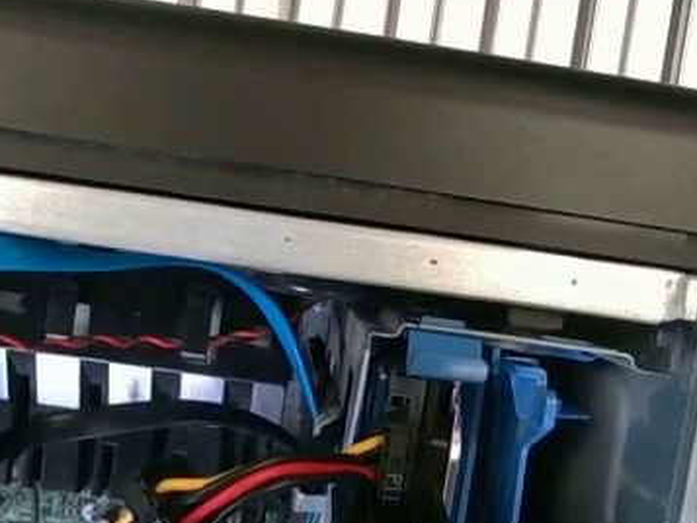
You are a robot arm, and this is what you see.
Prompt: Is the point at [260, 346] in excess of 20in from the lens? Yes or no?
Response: no

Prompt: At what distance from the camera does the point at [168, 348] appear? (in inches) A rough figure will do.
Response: 8in, roughly.

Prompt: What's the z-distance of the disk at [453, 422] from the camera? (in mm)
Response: It's about 172mm away.

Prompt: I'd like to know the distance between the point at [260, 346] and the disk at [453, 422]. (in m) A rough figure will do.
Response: I'd say 0.07m.

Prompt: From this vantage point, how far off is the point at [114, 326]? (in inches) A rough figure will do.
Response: The depth is 8in.

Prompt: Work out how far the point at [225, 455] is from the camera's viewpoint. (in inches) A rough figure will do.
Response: About 9in from the camera.

